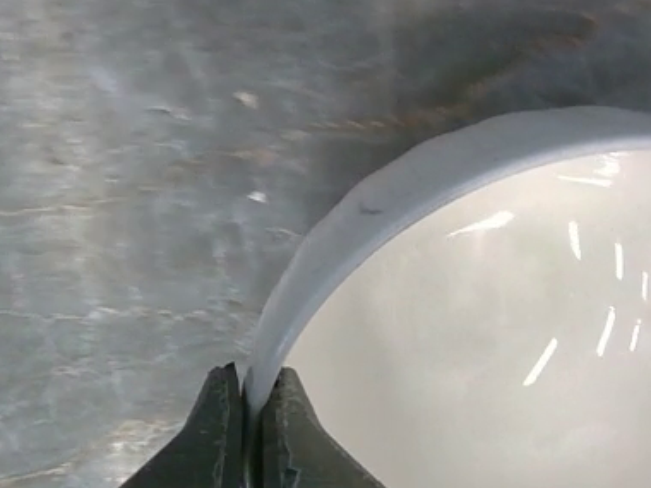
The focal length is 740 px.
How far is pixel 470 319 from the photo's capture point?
176 mm

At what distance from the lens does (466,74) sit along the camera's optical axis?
0.17 meters

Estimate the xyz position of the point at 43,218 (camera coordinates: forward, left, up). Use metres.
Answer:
(0.184, 0.072, 0.007)

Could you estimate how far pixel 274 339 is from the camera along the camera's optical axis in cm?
12.9

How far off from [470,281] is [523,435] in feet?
0.13

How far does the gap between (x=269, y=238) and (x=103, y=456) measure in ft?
0.29

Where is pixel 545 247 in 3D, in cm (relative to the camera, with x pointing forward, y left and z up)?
(17.1, -4.9, -0.1)

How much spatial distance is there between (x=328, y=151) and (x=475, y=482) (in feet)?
0.28

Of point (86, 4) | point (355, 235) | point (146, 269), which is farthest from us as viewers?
point (146, 269)

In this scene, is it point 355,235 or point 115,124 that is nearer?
point 355,235

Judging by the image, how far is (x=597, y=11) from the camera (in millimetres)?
170

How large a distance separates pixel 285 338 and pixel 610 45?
10.3 cm

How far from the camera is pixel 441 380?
176 millimetres

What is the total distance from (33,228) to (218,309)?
0.172ft

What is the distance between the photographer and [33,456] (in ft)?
0.71

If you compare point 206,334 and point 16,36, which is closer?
point 16,36

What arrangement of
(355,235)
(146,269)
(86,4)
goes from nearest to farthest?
(355,235) → (86,4) → (146,269)

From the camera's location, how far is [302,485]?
8.5 centimetres

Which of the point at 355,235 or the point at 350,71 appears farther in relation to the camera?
the point at 350,71

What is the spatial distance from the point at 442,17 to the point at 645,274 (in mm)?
72

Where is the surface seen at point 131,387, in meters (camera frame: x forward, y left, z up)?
(0.207, 0.056, -0.041)

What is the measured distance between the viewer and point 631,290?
0.17 m

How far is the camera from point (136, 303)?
0.20 meters
